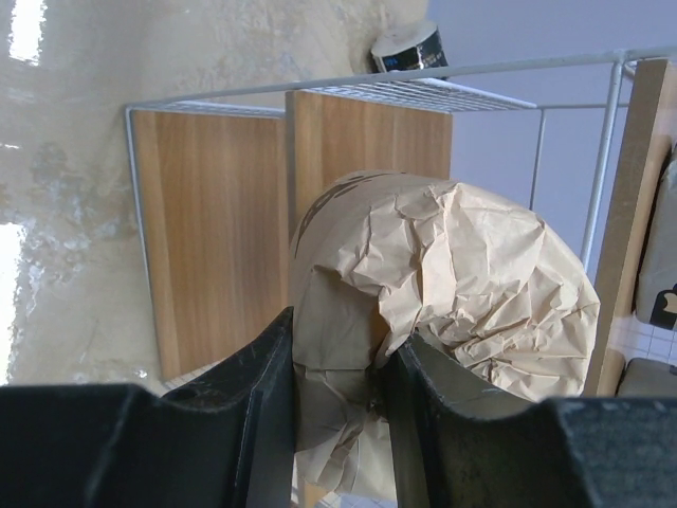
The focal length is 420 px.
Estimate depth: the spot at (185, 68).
Approx. 42.8cm
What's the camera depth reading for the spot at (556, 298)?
Approx. 11.9cm
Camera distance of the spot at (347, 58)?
Approx. 59.5cm
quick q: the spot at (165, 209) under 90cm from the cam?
Yes
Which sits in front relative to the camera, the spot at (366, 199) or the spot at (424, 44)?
The spot at (366, 199)
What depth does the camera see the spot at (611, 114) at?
Approx. 14.4cm
